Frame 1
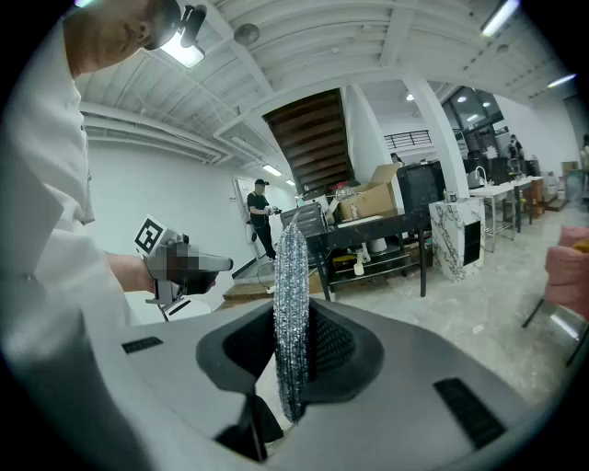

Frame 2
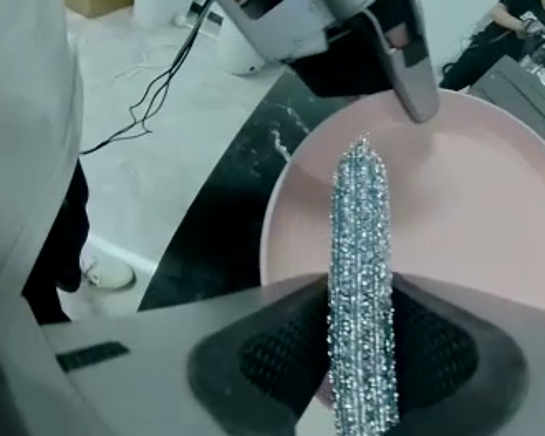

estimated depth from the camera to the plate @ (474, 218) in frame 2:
0.15 m
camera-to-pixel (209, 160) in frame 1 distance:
2.21 m
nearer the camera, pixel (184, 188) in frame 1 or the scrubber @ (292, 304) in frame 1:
the scrubber @ (292, 304) in frame 1
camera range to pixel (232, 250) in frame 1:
2.47 m
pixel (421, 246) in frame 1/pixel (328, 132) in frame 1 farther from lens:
pixel (328, 132) in frame 1
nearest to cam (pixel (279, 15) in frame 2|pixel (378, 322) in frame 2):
pixel (378, 322) in frame 2
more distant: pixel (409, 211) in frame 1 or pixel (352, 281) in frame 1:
pixel (352, 281) in frame 1
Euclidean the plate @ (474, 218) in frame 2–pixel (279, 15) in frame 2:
0.19 m
